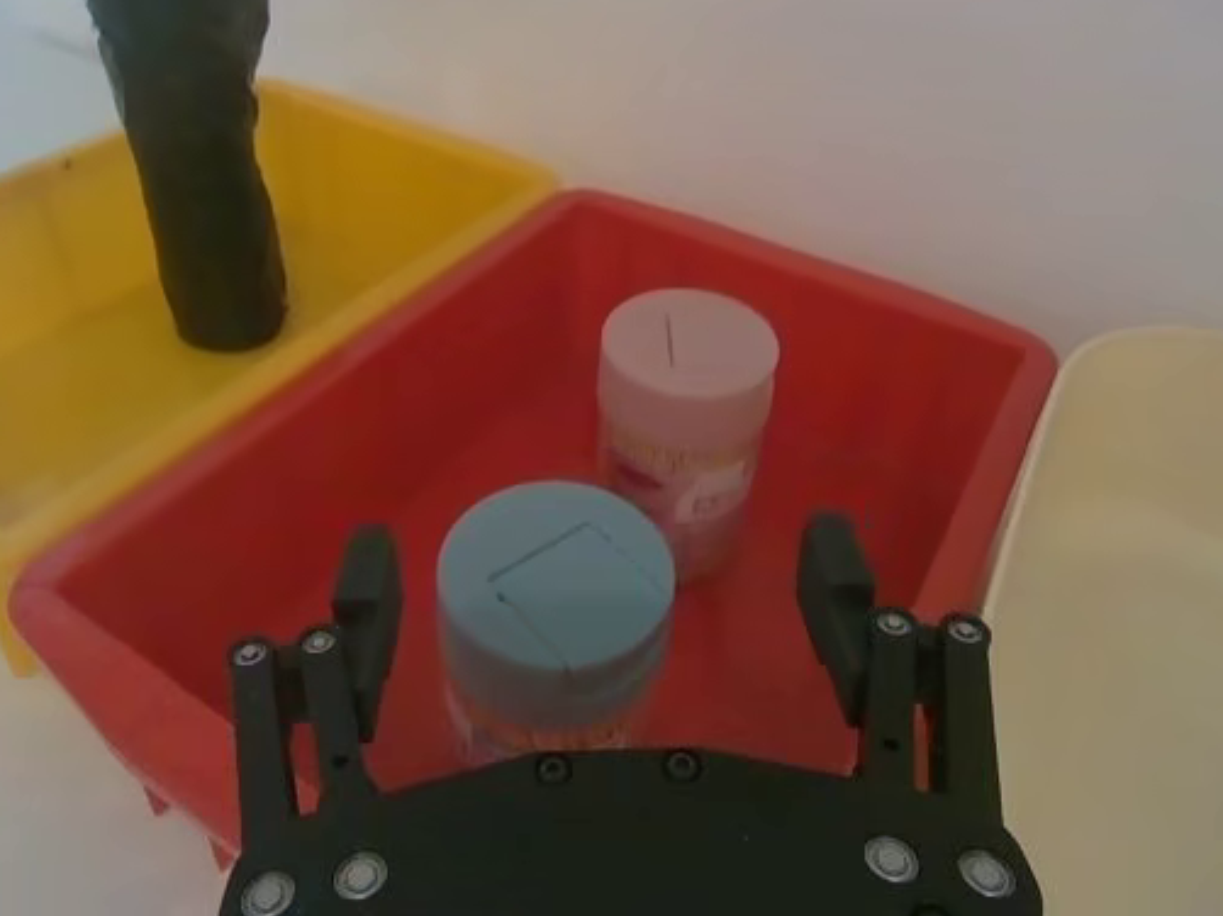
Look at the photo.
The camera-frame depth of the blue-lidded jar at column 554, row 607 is 17.8 cm.
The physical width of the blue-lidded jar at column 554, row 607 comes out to 4.4 cm.
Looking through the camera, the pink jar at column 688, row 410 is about 22.7 cm away.
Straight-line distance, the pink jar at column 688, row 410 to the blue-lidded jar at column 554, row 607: 6.7 cm.
